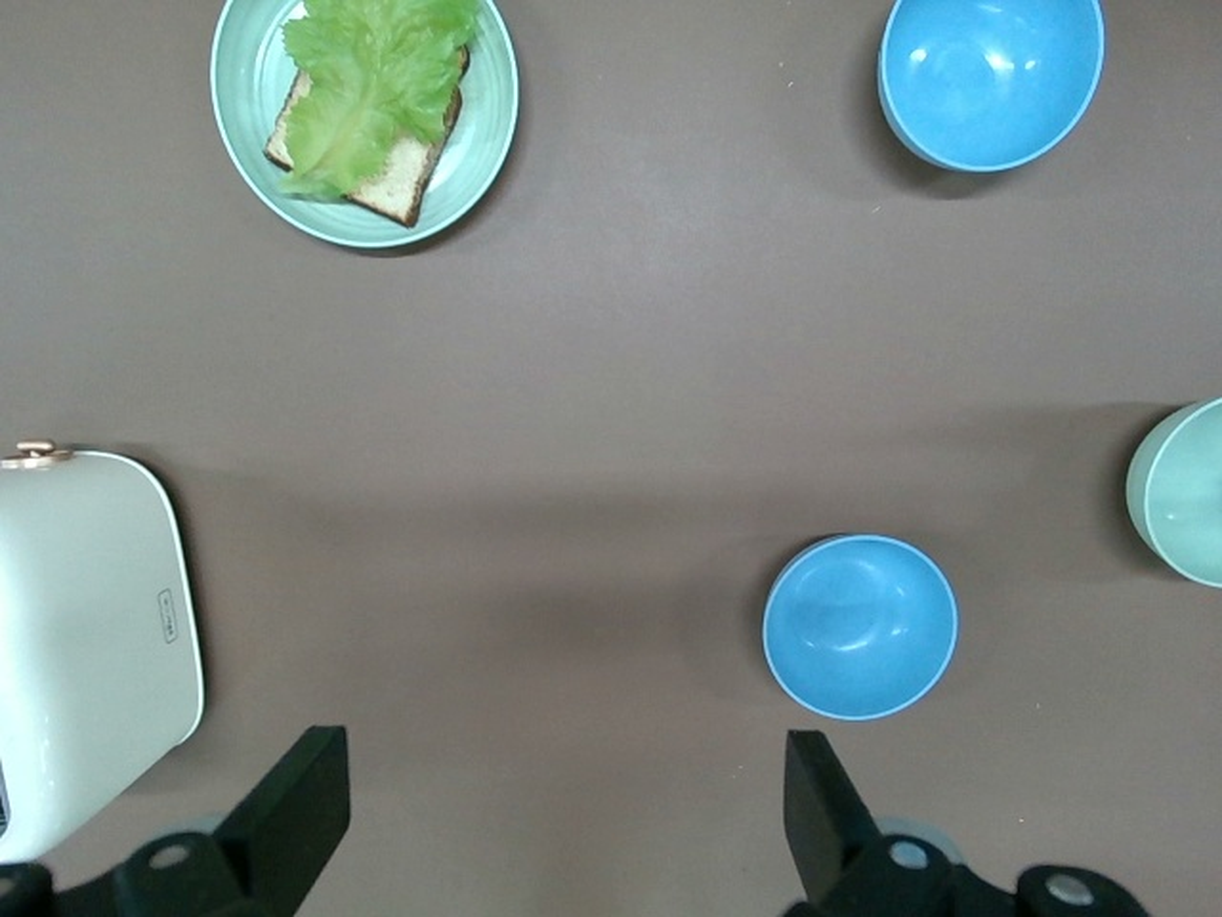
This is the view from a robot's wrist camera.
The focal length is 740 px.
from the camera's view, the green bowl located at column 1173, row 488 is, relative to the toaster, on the right.
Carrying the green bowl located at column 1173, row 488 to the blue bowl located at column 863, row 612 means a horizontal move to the left in the frame.
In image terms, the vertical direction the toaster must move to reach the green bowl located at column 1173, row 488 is up.
